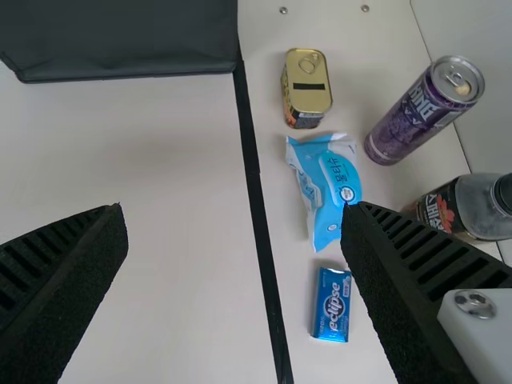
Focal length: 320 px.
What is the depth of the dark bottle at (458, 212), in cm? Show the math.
Actual size ≈ 5.5 cm
Edges: (458, 177), (458, 233)
Size in the image = 233 − 177 = 56 px
Depth = focal length × actual size / size in the image = 320 × 5.5 / 56 = 31.4 cm
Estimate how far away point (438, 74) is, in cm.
29.8
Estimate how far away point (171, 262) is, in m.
0.366
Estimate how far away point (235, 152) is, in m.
0.417
